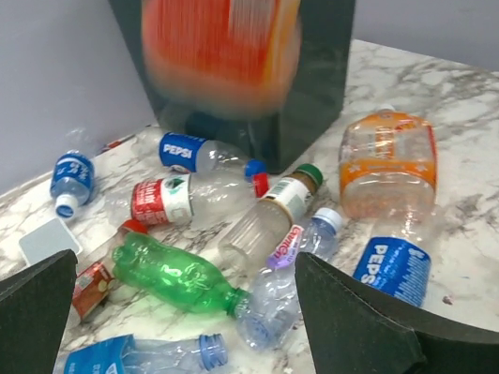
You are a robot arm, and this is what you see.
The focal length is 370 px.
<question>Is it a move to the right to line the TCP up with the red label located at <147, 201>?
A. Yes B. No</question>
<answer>B.</answer>
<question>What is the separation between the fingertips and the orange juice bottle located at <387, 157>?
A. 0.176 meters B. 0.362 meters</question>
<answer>B.</answer>
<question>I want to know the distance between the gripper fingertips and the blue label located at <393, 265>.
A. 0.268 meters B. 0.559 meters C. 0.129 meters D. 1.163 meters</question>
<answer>A.</answer>
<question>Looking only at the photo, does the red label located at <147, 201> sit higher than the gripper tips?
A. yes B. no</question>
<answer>A.</answer>
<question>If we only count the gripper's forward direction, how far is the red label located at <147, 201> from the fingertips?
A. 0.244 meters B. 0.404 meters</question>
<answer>A.</answer>
